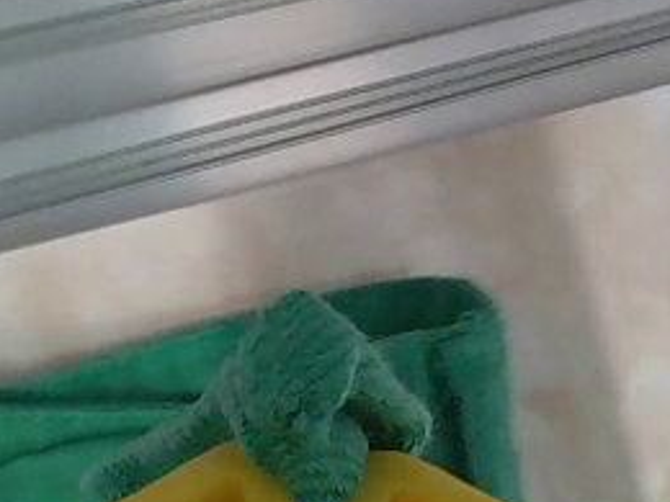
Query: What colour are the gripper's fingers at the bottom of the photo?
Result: The gripper's fingers are yellow.
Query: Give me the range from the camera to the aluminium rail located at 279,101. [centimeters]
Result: 25.3
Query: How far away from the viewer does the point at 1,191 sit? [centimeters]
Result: 23.0
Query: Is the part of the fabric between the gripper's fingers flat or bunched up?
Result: It is bunched up.
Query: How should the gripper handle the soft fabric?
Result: Pinch it firmly and lift it slowly so that it does not slip or snag.
